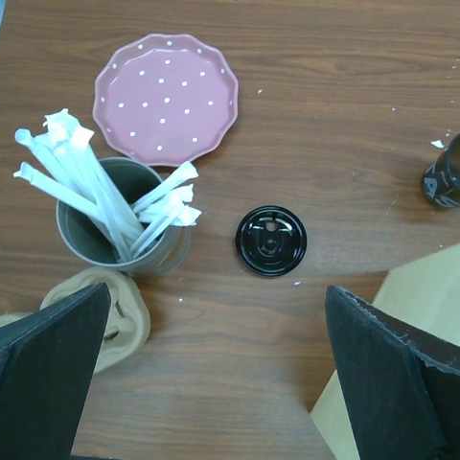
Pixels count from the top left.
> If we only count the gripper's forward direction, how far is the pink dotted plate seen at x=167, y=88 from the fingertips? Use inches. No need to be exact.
About 16 inches.
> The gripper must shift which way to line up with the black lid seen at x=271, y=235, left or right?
Right.
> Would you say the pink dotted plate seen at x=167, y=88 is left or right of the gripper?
Left.
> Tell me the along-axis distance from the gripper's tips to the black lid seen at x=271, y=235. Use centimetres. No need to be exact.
About 24 centimetres.
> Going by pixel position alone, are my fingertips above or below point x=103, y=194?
Below.
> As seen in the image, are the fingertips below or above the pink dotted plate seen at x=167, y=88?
Below.
